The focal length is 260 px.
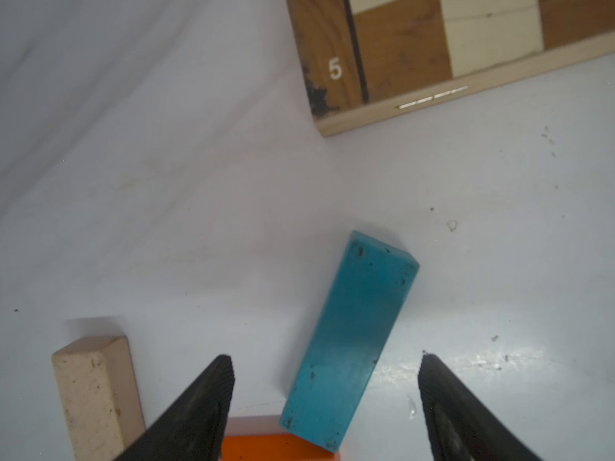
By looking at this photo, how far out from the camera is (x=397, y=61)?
75 mm

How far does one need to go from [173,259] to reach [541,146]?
0.17m

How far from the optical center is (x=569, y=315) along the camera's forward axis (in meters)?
0.10

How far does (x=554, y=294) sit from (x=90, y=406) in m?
0.22

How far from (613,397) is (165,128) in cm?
23.0

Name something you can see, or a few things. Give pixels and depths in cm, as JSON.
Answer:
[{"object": "teal-blue block", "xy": [351, 339], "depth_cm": 10.9}, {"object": "pale block", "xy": [95, 395], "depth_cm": 13.7}, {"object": "orange block", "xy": [277, 443], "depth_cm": 13.5}]

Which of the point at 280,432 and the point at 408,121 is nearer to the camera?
the point at 408,121

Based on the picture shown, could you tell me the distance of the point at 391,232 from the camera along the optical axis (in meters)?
0.11

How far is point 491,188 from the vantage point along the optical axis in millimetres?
102

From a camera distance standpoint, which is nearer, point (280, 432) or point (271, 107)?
point (271, 107)

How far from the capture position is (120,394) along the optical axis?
0.14m

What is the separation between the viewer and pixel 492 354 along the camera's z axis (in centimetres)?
11.2

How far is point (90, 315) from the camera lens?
5.79 inches

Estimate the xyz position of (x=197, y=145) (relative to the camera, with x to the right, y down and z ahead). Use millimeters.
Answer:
(-49, -37, 122)

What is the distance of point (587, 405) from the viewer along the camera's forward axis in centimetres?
10.7

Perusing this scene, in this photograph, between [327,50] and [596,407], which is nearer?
[327,50]

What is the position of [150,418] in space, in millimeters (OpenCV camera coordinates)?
(-85, 97, 151)

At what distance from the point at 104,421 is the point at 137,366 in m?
0.02
